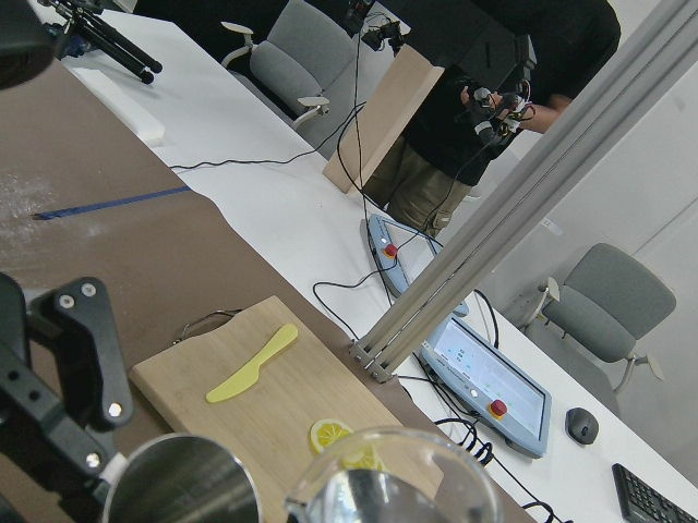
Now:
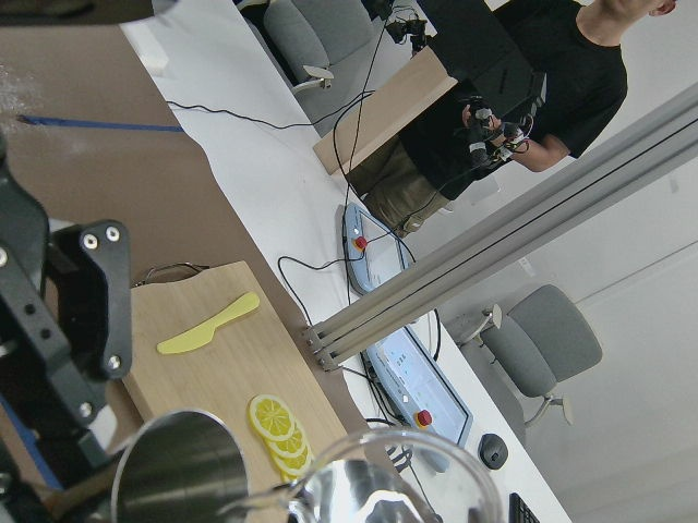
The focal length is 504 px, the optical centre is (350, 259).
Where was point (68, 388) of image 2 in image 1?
[69, 443]
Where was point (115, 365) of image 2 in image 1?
[115, 413]
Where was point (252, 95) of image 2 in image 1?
[252, 139]
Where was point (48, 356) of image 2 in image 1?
[41, 416]
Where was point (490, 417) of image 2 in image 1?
[570, 392]
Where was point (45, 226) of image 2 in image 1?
[20, 297]
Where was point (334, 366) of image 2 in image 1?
[388, 376]
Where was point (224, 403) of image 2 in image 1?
[283, 437]
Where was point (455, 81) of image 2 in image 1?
[441, 69]
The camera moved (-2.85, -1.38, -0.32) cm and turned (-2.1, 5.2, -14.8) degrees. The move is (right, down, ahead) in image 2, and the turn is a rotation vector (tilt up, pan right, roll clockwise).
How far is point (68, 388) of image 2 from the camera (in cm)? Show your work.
Same point in image 1: (69, 443)
Lens distortion: small
Corrected for the turn = (69, 443) rotated by (2.1, -5.2, 14.8) degrees = (-29, 346)
Shift in x = -29 - 68 = -97 px
Pixels from centre = -29 - 350 = -379 px
Depth = (focal length · move right - pixels from centre · move ahead) / shift = (504 · (-2.85) - (-379) · (-0.32)) / (-97) = (-1436.4 - 121.28) / (-97) = -1557.68 / (-97) = 16.1 cm
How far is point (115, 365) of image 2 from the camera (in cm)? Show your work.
Same point in image 1: (115, 413)
Lens distortion: small
Corrected for the turn = (115, 413) rotated by (2.1, -5.2, 14.8) degrees = (28, 327)
Shift in x = 28 - 115 = -87 px
Pixels from centre = 28 - 350 = -322 px
Depth = (focal length · move right - pixels from centre · move ahead) / shift = (504 · (-2.85) - (-322) · (-0.32)) / (-87) = (-1436.4 - 103.04) / (-87) = -1539.44 / (-87) = 17.7 cm
